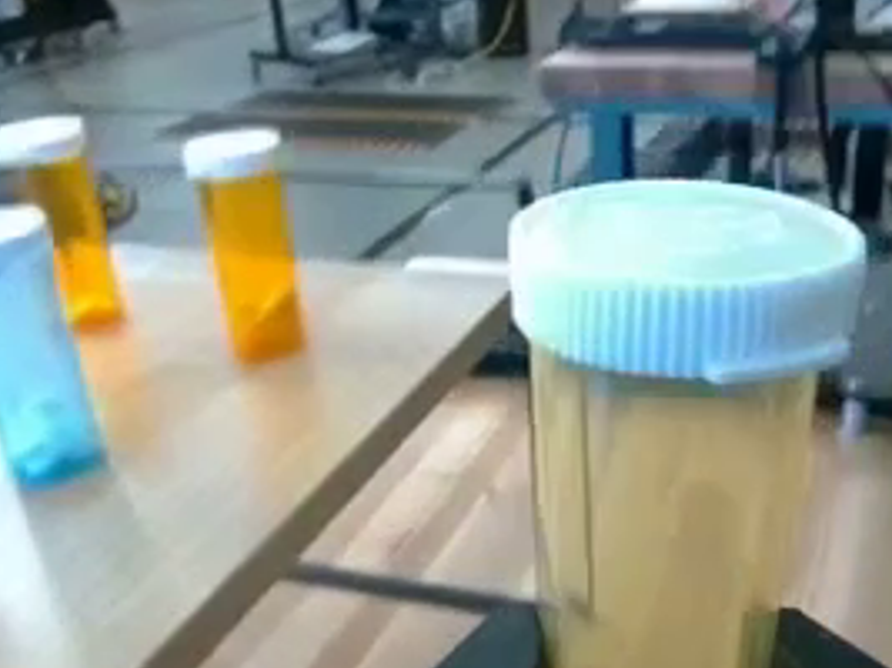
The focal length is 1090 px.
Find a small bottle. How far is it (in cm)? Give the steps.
Pixel: (232, 158)
Edges: (229, 131), (260, 359)
Span in pixels = √((260 - 229)² + (359 - 131)²) = 230 px
True span ≈ 6.5 cm
Distance from the camera = focal length · true span / span in pixels = 1090 · 6.5 / 230 = 30.8 cm
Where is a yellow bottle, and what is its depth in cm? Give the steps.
Pixel: (38, 148)
Edges: (32, 121), (80, 326)
Span in pixels = √((80 - 32)² + (326 - 121)²) = 211 px
True span ≈ 6.3 cm
Distance from the camera = focal length · true span / span in pixels = 1090 · 6.3 / 211 = 32.5 cm
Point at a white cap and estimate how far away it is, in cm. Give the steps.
Pixel: (683, 278)
Edges: (512, 282), (863, 282)
Span in pixels = 863 - 512 = 351 px
True span ≈ 2.7 cm
Distance from the camera = focal length · true span / span in pixels = 1090 · 2.7 / 351 = 8.4 cm
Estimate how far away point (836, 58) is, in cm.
153.4
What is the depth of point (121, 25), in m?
5.403
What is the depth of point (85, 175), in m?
0.332
